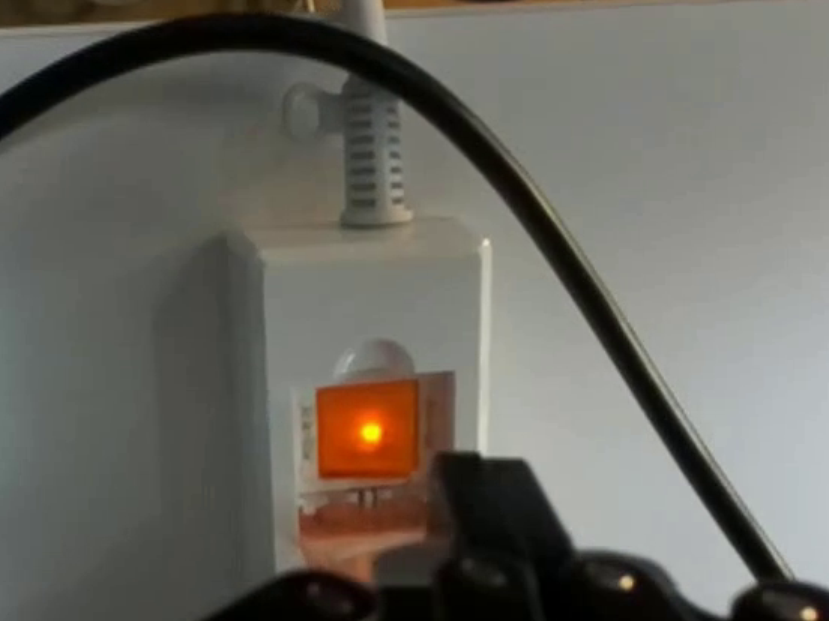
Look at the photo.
Q1. Is the white power strip at (359, 299)'s width bigger than 2 cm? True or false?
A1. True.

Q2. Is the orange switch more than 0.8 cm wide, edge to edge? True or false?
A2. True.

Q3. i need the depth for the orange switch
(in centimeters)
A3. 21.8 cm.

